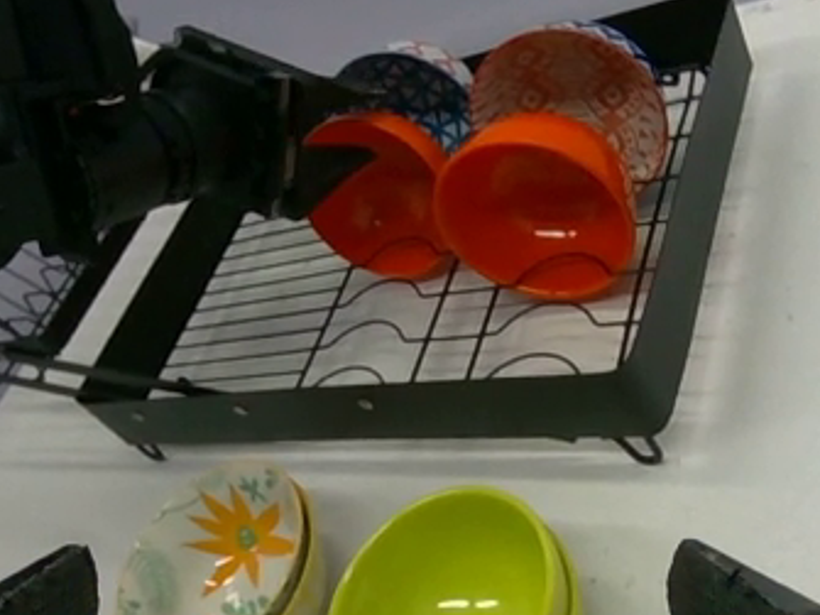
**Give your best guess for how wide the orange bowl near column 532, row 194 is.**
10.5 centimeters

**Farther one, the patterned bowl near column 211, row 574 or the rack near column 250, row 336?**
The rack

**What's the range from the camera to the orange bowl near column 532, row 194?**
51.5 centimeters

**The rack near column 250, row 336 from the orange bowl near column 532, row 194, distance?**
26.6 centimeters

